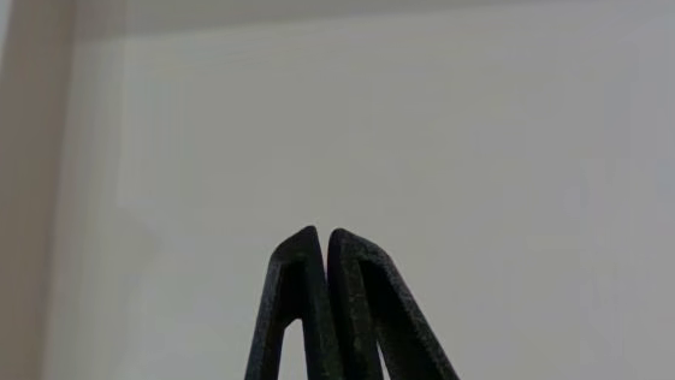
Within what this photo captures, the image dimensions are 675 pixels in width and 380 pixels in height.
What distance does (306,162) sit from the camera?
0.31m

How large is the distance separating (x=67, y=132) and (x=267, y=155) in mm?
84

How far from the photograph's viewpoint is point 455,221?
0.29m

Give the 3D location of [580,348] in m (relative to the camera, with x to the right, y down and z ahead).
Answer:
(0.079, 0.052, 0.254)

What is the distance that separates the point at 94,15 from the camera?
1.197 ft

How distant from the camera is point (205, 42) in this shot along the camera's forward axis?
1.157 feet

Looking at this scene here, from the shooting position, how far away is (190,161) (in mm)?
307

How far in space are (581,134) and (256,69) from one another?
0.447 ft

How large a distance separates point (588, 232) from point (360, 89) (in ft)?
0.36

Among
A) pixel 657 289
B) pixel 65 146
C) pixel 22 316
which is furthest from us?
pixel 65 146

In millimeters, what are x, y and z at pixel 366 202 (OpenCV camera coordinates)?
(10, 5, 294)

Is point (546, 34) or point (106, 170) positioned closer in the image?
point (106, 170)

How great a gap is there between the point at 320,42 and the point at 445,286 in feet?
0.45

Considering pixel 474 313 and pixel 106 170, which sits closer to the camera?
pixel 474 313

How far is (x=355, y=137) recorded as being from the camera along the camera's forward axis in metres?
0.32

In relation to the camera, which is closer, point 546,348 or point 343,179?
point 546,348

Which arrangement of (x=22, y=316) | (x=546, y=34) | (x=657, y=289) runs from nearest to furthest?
(x=22, y=316), (x=657, y=289), (x=546, y=34)

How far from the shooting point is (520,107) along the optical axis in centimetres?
32.7

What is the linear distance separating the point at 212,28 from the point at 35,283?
155 millimetres

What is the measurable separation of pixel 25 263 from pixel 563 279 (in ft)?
0.60

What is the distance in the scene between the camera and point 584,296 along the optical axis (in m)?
0.27

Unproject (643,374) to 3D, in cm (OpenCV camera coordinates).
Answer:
(9.7, 5.9, 24.8)

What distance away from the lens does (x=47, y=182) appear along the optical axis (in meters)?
0.29
